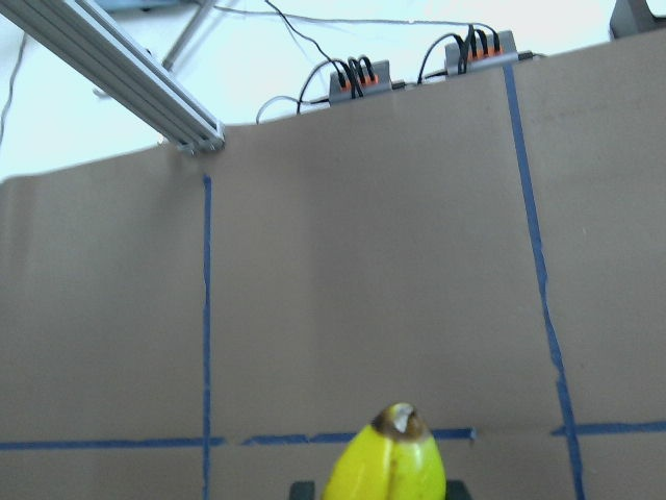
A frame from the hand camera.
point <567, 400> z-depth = 463 mm
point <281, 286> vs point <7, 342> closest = point <281, 286>
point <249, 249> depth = 613 mm
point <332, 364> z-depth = 543 mm
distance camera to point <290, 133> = 636 mm
